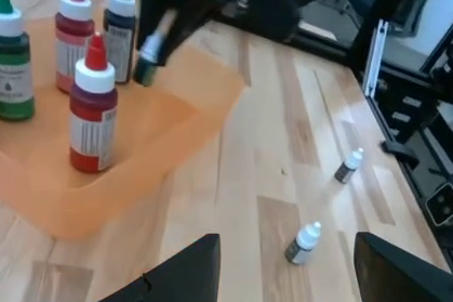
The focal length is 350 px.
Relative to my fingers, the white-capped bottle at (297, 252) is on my right.
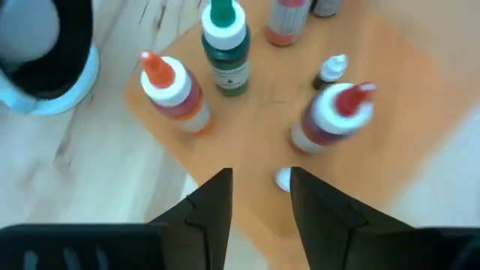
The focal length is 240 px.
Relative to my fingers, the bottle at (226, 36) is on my left.
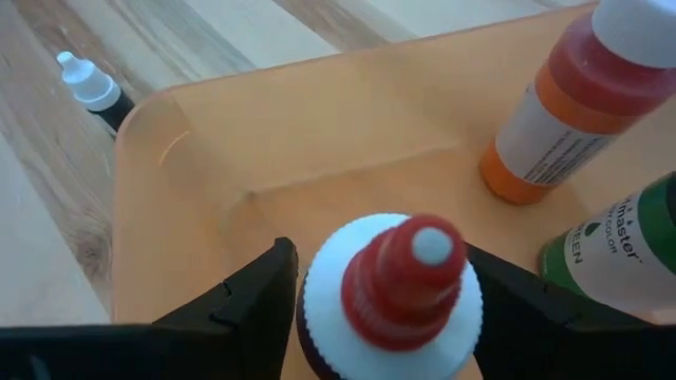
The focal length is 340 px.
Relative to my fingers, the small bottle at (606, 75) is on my right.
